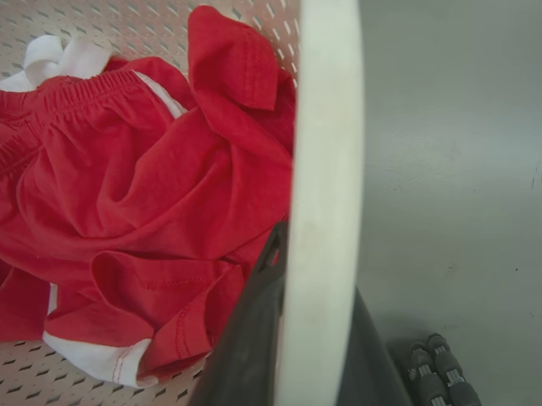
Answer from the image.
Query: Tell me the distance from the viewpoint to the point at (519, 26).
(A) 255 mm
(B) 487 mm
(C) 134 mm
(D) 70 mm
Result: A
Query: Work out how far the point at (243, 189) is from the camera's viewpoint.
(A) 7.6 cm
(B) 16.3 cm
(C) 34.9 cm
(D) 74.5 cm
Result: B
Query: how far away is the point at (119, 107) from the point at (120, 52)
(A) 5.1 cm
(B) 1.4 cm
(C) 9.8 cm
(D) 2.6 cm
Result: A
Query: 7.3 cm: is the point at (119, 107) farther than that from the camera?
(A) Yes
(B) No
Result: A
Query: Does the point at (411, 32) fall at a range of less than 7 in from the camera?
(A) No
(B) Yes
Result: A
